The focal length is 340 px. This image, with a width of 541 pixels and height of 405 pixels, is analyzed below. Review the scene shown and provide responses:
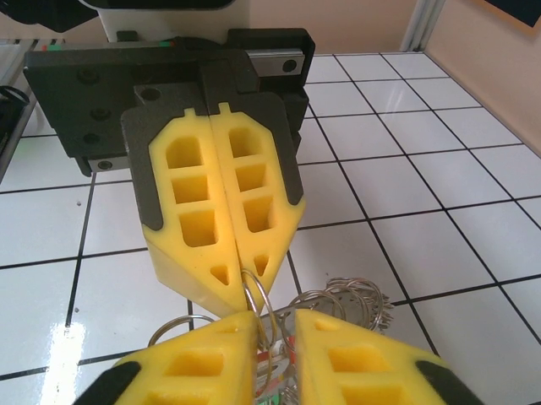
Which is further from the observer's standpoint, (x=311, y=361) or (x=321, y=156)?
(x=321, y=156)

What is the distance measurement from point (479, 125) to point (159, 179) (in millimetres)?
571

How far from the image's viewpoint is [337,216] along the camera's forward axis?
14.81 inches

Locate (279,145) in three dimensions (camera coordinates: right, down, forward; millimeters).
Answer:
(3, -20, 110)

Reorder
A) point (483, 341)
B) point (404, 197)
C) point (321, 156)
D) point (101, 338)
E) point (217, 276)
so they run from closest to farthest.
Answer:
point (217, 276), point (101, 338), point (483, 341), point (404, 197), point (321, 156)

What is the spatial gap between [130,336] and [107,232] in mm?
115

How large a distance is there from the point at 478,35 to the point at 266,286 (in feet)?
2.336

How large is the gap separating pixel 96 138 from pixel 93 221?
253 mm

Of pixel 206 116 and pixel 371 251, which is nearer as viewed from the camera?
pixel 206 116

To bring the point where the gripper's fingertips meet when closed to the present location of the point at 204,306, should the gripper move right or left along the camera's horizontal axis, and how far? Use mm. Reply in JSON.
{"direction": "left", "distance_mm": 23}

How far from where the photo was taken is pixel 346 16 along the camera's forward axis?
2.219ft

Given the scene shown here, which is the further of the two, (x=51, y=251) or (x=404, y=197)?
(x=404, y=197)

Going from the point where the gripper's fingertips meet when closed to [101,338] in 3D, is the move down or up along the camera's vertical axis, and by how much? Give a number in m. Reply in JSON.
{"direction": "down", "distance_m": 0.074}

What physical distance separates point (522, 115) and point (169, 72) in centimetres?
62.0

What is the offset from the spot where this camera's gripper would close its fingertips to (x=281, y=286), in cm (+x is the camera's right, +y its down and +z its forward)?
(0.9, 4.1, 22.1)

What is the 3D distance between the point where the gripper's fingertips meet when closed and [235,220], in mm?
33

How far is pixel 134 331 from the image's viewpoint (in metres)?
0.276

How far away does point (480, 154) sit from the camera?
0.472 meters

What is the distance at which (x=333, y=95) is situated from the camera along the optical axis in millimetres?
548

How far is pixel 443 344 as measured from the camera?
288 millimetres

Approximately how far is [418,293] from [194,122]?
0.961 feet

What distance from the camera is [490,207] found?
40.2 cm

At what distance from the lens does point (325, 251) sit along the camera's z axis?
1.127 ft

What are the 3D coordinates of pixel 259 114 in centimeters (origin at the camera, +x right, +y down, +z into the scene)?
(-0.4, -3.1, 11.1)

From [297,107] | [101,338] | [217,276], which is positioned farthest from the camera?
[101,338]

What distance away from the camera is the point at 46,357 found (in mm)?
258

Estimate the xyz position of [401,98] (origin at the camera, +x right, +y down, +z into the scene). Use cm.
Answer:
(22.0, -18.2, 56.0)
